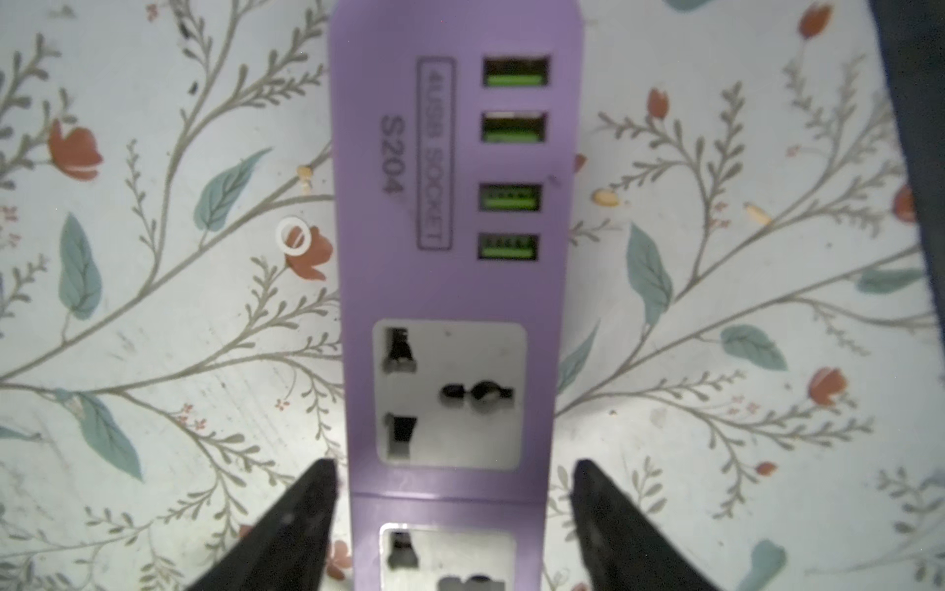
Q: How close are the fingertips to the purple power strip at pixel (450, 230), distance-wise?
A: ~0.068 metres
